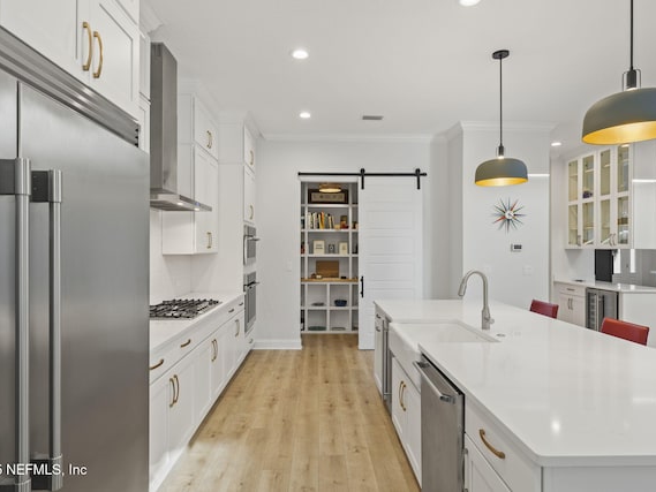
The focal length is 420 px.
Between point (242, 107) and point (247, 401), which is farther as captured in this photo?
point (242, 107)

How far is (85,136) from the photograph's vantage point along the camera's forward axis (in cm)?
109

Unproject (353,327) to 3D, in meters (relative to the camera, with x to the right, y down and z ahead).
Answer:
(0.41, 1.33, 6.83)

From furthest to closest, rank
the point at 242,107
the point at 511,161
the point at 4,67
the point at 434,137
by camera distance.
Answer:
the point at 434,137, the point at 242,107, the point at 511,161, the point at 4,67

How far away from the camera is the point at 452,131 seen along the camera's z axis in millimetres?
5342

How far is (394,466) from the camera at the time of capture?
2568mm

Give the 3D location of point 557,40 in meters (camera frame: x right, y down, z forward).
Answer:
(1.65, -1.47, 3.02)

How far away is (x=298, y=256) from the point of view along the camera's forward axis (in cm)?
558

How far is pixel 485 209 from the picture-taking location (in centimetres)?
513

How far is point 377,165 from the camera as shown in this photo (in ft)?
18.4

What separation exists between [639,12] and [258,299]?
4.63m

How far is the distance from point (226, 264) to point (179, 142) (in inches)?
57.2

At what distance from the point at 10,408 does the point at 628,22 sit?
3642 millimetres

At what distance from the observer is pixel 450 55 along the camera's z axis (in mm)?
3249

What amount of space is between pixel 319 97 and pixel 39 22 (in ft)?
10.7

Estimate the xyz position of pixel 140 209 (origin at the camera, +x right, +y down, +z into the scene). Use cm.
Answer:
(-62, -12, 140)

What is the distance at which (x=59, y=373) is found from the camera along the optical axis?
913 millimetres

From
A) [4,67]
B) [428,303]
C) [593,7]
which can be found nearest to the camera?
[4,67]

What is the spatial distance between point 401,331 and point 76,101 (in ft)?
6.83

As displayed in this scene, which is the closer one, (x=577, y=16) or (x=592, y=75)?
(x=577, y=16)

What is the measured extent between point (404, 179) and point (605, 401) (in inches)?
177

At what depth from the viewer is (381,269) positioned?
5593 mm

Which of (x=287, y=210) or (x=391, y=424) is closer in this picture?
(x=391, y=424)
